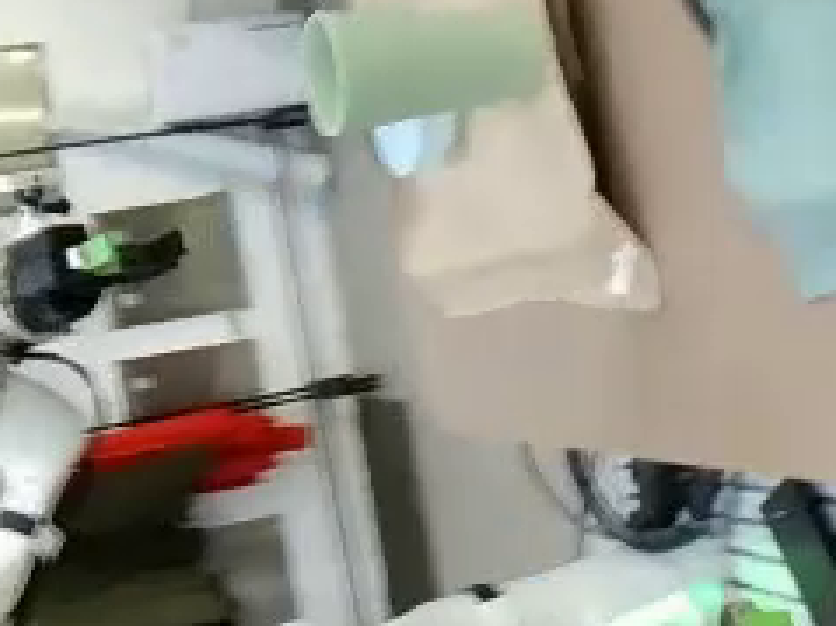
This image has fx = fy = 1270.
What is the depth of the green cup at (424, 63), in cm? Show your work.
True size ≈ 7.0 cm
Opposite edges: (424, 13), (426, 115)
Size in pixels = sqrt((426 - 424)^2 + (115 - 13)^2) = 102 px
Distance from the camera = focal length * true size / size in pixels = 1270 * 7.0 / 102 = 87.2 cm
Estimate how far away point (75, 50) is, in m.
4.564
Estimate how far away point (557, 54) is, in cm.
82.0
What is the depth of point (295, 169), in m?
4.688
